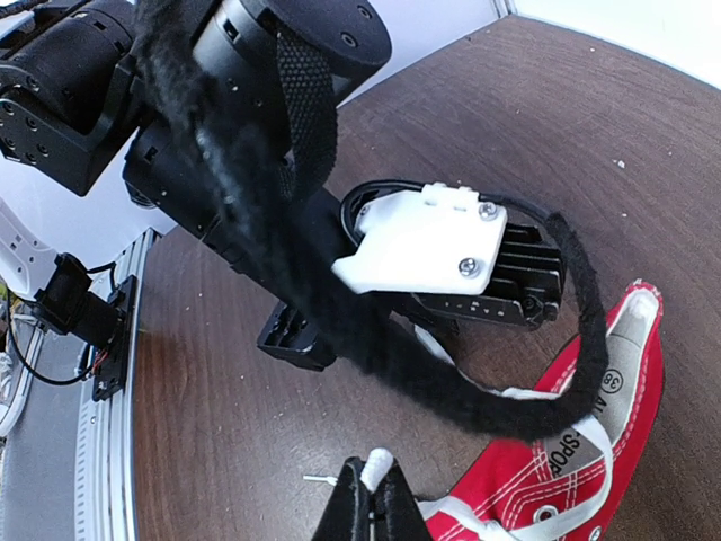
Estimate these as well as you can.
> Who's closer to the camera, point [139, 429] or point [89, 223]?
Point [139, 429]
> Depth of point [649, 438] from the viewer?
15.0 cm
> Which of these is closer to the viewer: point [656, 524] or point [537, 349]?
Point [656, 524]
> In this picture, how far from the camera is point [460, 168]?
33.1 cm
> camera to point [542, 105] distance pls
33.4 cm
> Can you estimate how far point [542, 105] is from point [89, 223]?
70.0 cm
